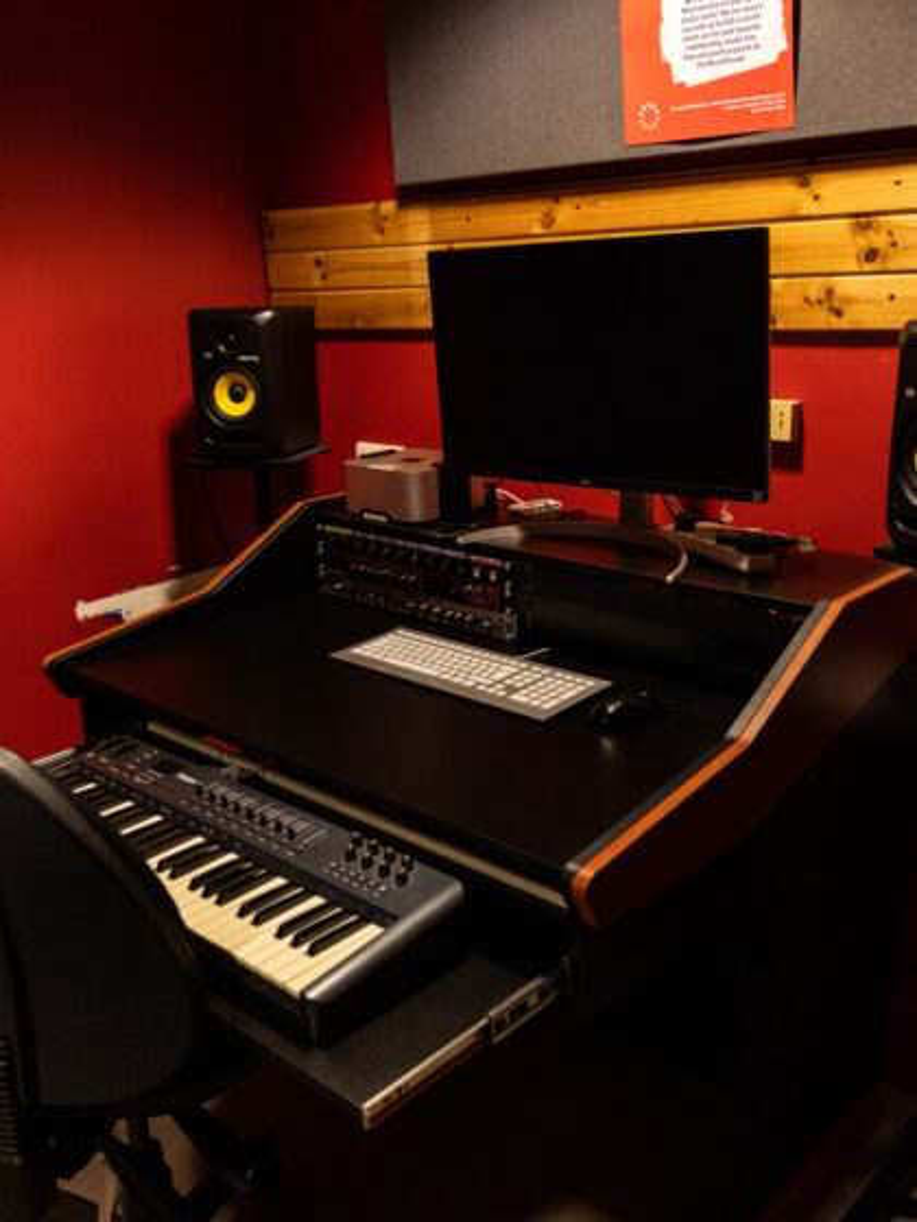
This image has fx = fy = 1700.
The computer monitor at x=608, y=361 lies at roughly 8 ft from the camera.
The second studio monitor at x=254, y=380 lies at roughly 11 ft from the camera.
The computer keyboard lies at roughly 9 ft from the camera.
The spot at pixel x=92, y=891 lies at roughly 7 ft from the camera.
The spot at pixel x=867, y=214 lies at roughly 9 ft from the camera.
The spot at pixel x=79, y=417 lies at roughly 12 ft from the camera.
